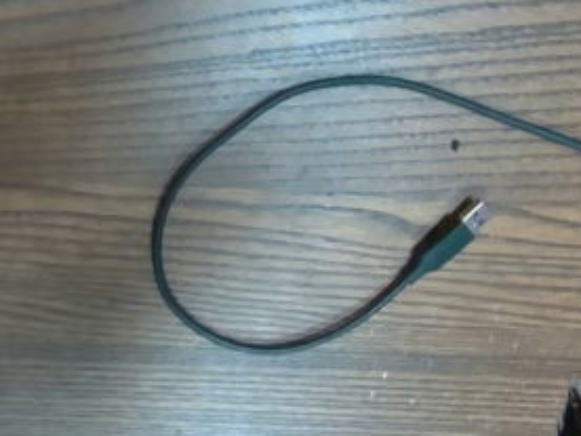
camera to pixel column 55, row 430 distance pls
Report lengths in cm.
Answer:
approx. 31.1 cm
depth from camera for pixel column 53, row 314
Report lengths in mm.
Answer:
approx. 300 mm
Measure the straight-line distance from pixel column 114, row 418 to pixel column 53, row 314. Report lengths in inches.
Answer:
approx. 2.2 in
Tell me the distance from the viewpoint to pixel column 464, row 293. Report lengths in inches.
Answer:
approx. 13.0 in
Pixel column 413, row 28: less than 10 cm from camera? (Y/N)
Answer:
N
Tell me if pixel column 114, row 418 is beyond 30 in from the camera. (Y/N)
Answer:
N
